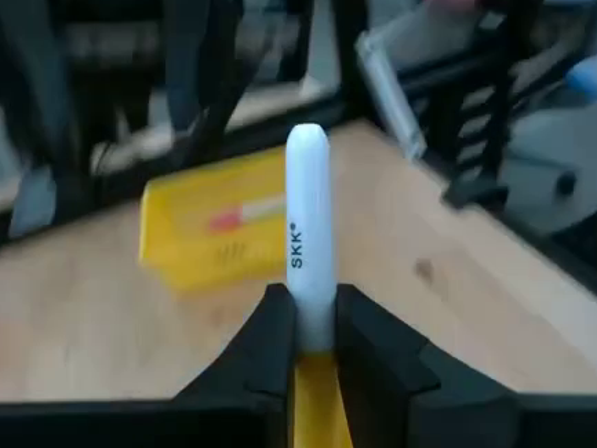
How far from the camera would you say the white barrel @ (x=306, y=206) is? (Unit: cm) Maybe 10 cm.
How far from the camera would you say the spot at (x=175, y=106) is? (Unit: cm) Maybe 15 cm.
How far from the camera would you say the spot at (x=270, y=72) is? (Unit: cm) Maybe 23 cm.
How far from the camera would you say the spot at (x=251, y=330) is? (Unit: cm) Maybe 8 cm.
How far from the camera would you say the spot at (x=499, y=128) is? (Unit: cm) Maybe 67 cm.
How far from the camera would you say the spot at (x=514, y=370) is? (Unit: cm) Maybe 30 cm.
